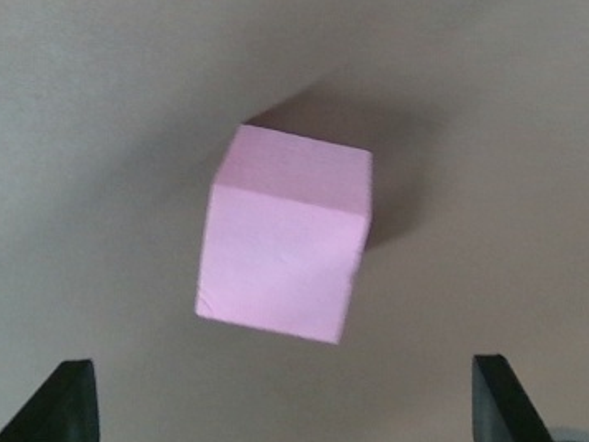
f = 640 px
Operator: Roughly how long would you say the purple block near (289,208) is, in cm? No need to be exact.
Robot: 8 centimetres
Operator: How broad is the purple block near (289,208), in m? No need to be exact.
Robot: 0.06 metres
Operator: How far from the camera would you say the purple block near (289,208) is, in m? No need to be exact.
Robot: 0.23 metres
